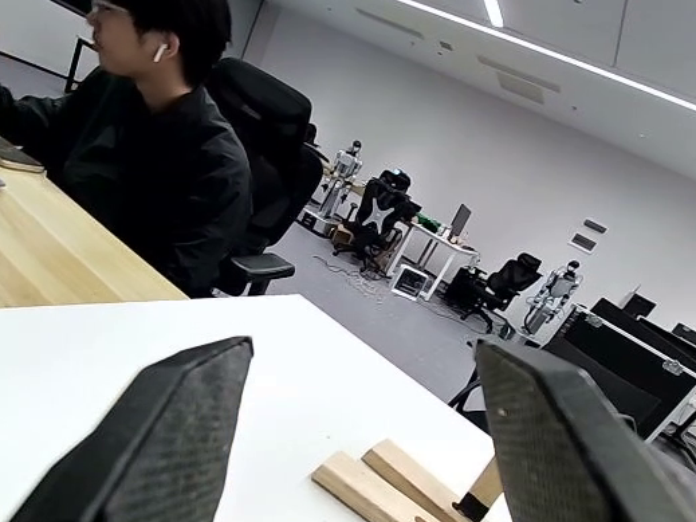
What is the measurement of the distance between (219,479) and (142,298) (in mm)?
529

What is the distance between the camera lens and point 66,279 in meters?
0.499

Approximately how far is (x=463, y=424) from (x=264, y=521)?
0.398 metres

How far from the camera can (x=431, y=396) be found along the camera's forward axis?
0.637 m

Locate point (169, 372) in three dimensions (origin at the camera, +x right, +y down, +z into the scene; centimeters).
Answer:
(-3.0, 1.9, 6.8)

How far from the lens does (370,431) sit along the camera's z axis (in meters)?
0.466

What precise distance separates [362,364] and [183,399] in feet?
1.920

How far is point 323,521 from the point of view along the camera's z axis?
0.316m

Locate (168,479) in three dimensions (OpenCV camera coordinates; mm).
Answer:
(-27, 33, 58)

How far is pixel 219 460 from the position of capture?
7.6cm

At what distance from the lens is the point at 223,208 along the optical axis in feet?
2.864

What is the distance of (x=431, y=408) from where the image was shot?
600 mm

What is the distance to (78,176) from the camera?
88.6 centimetres

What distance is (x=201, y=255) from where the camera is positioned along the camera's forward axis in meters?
0.862

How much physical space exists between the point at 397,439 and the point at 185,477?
0.462 meters

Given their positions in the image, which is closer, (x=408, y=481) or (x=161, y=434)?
(x=161, y=434)

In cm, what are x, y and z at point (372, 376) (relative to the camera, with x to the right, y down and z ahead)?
(3.7, 17.7, 60.4)

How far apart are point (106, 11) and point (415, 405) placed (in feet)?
2.871

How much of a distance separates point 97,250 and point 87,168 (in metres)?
0.368
